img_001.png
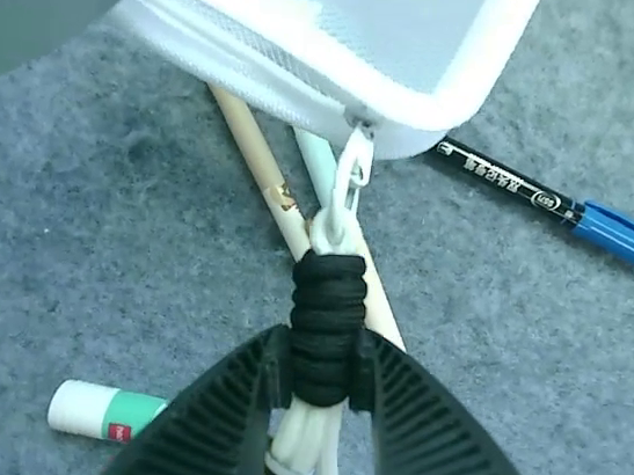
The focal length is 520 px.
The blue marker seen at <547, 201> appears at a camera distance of 0.205 metres.
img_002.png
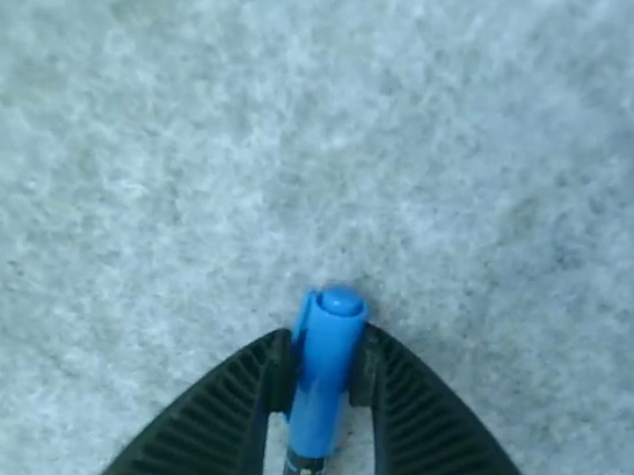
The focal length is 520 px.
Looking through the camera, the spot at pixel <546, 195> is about 0.105 metres away.
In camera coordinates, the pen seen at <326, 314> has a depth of 0.106 metres.
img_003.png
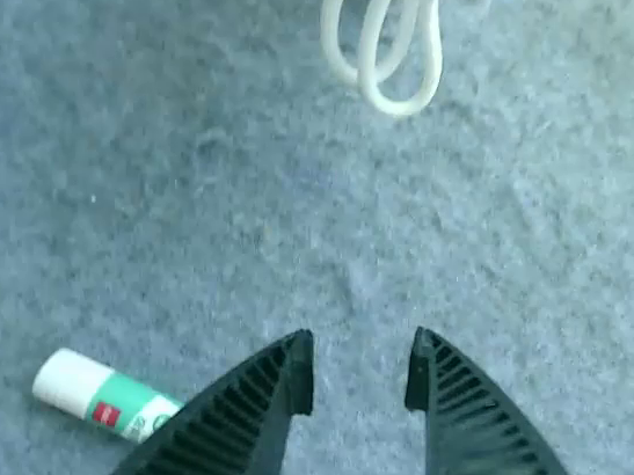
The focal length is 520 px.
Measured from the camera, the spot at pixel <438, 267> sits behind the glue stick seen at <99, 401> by 0.033 metres.
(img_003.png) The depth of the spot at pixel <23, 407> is 0.208 metres.
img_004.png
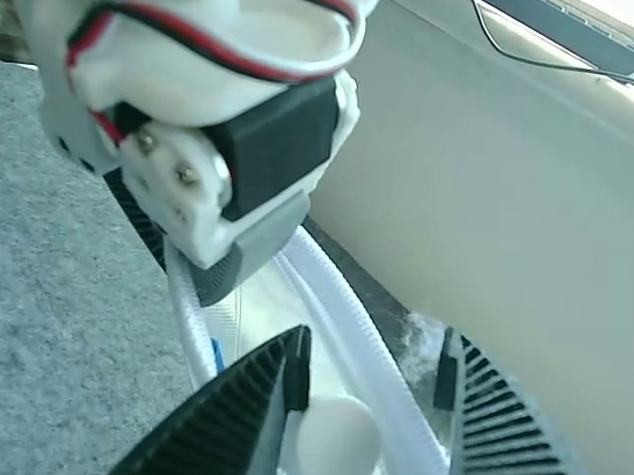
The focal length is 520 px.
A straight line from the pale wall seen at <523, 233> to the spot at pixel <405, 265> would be 0.125 metres long.
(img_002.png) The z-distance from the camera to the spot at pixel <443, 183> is 0.105 metres.
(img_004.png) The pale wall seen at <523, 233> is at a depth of 0.432 metres.
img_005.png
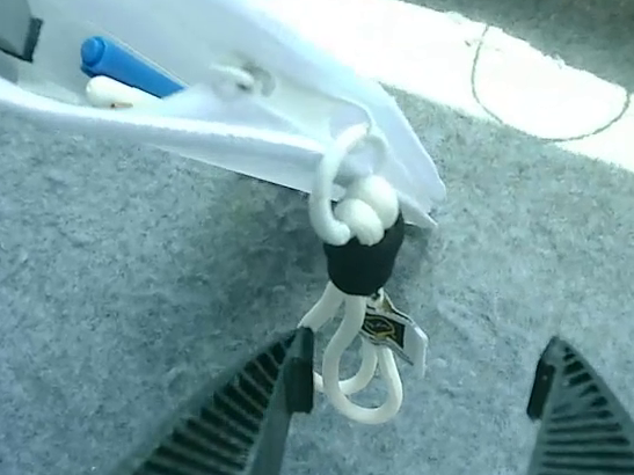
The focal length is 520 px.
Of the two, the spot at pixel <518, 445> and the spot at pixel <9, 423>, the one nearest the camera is the spot at pixel <518, 445>.
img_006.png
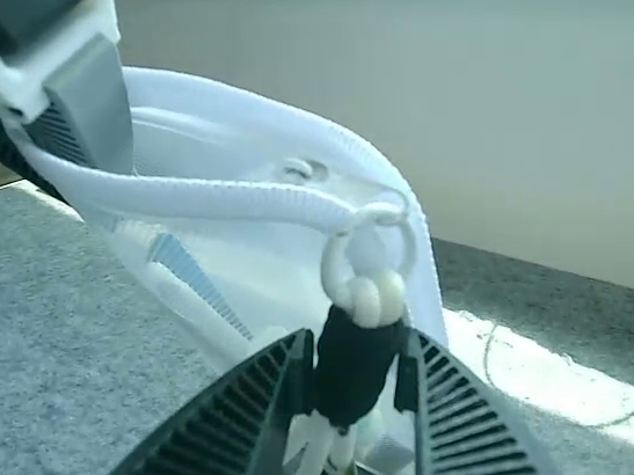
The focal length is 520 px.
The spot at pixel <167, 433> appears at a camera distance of 0.089 metres.
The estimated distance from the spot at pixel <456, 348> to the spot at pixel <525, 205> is 0.161 metres.
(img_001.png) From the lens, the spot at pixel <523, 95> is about 0.216 metres away.
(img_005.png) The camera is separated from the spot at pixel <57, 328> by 0.286 metres.
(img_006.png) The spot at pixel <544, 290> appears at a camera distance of 0.414 metres.
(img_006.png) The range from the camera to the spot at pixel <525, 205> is 0.441 metres.
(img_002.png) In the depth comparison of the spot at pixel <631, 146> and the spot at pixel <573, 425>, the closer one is the spot at pixel <631, 146>.
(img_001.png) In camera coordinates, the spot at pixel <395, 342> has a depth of 0.209 metres.
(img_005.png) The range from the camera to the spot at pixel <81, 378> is 0.271 metres.
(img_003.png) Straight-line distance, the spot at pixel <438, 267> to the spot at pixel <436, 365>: 0.118 metres.
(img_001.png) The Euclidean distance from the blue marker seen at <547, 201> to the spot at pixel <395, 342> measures 0.083 metres.
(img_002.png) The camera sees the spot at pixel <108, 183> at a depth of 0.109 metres.
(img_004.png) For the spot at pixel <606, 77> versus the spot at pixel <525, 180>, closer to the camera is the spot at pixel <606, 77>.
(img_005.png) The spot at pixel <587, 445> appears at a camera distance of 0.086 metres.
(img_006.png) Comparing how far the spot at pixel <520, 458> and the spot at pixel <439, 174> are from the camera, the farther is the spot at pixel <439, 174>.
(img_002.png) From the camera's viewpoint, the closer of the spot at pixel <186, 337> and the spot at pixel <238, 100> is the spot at pixel <238, 100>.
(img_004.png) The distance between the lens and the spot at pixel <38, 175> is 0.437 metres.
